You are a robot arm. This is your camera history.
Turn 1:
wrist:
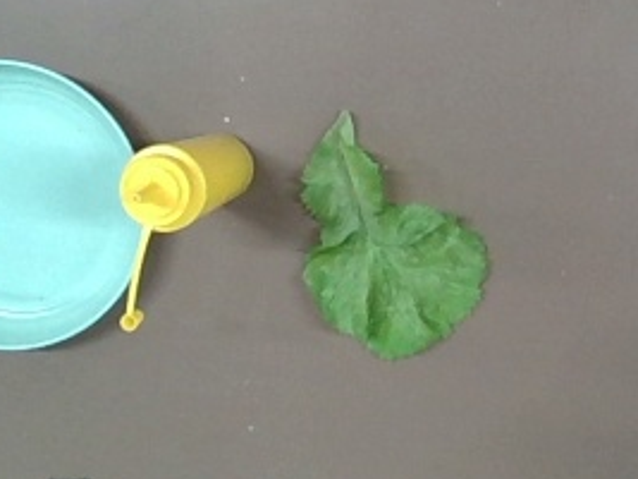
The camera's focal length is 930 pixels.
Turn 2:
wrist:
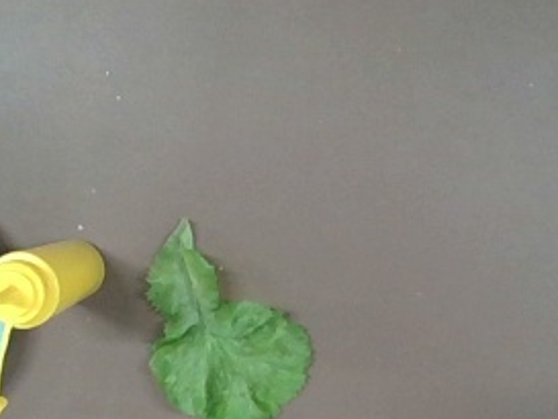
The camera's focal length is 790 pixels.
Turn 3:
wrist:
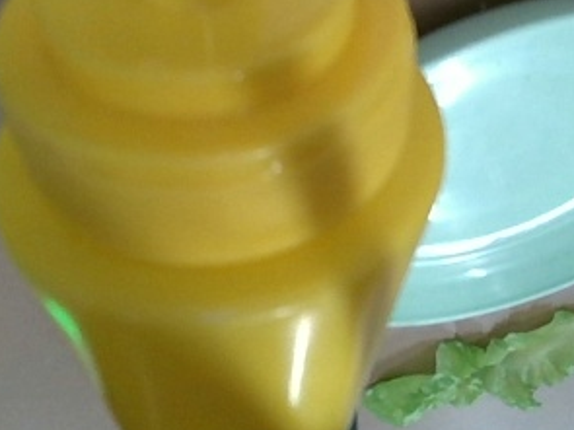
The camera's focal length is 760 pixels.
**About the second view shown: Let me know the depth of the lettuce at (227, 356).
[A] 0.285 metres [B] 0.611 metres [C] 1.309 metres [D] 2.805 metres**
B

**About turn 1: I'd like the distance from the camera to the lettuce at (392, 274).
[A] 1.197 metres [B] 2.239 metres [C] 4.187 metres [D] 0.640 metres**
D

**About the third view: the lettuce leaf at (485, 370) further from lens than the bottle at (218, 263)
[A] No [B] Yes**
B

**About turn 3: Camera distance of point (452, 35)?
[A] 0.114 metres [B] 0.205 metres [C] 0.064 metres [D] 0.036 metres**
B

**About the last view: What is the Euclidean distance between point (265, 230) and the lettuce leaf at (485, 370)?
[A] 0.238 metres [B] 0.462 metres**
B

